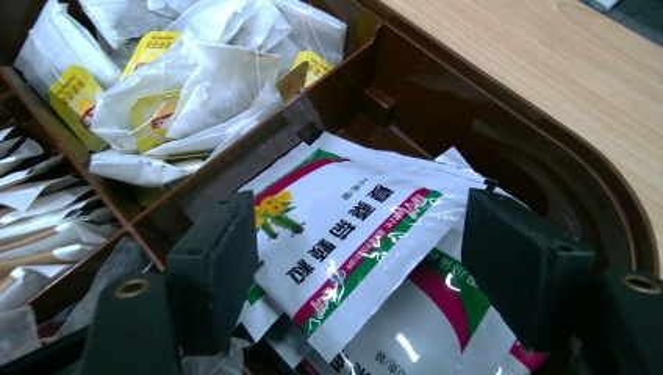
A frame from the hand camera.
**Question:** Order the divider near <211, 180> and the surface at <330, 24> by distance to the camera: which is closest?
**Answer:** The closer one is the divider near <211, 180>.

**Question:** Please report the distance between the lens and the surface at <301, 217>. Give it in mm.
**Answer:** I'd estimate 118 millimeters.

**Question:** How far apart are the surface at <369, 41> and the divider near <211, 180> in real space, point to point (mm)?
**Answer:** It comes to 87 millimeters.

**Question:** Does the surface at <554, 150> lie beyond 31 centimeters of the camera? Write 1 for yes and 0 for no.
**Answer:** 0

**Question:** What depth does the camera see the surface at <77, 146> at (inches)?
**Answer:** 5.3 inches or so.

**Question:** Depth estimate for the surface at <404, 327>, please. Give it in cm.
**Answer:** I'd estimate 10.5 centimeters.

